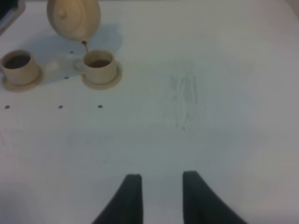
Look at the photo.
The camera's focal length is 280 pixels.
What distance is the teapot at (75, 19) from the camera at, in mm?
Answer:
429
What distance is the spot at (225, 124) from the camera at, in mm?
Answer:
439
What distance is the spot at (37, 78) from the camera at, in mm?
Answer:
513
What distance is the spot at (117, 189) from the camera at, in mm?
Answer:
371
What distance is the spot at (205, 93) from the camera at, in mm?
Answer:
485
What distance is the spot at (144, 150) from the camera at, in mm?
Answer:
414
